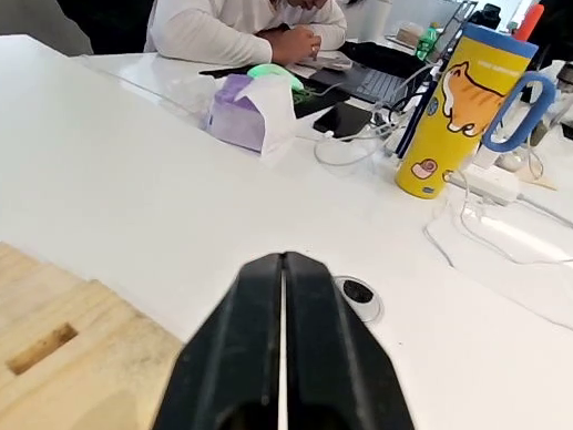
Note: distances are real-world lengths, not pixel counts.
How far from pixel (x=470, y=141) is pixel (x=323, y=113)?
Approx. 12.9 in

Which is the more faraway one, pixel (x=122, y=400) or pixel (x=423, y=202)?
Pixel (x=423, y=202)

Judging from the image, how far is pixel (x=122, y=400) from pixel (x=1, y=328)?
Approx. 3.2 in

Work out how far pixel (x=323, y=113) is from the camera's viewpoint.
Approx. 28.5 in

